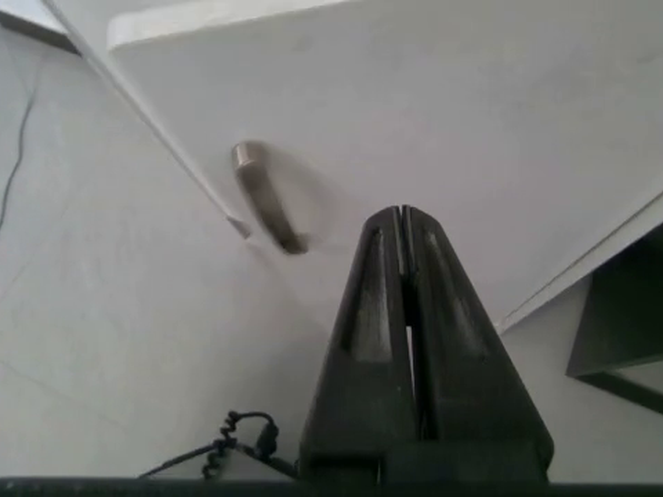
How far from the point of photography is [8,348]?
1.088m

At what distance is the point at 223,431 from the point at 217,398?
6.8 centimetres

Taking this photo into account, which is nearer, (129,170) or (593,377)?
(593,377)

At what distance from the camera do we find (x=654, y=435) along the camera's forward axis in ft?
2.597

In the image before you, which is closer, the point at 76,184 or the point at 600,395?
the point at 600,395

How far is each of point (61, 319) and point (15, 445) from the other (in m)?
0.275

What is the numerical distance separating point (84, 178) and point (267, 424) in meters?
0.751

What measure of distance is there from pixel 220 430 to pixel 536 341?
0.670 meters

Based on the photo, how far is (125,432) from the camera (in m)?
0.987

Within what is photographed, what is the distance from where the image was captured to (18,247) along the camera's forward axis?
1150 millimetres

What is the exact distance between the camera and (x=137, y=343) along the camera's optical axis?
3.385ft

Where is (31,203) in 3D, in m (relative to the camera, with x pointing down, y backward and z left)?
(-0.112, -1.174, 0.742)

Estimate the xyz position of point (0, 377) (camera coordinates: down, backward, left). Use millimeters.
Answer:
(292, -1074, 743)

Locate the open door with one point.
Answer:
[510,112]

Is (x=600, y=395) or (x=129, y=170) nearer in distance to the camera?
(x=600, y=395)

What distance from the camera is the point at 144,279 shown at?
105.5 centimetres

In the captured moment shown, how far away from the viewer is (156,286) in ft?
3.429

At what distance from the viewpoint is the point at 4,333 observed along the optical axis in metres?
1.100
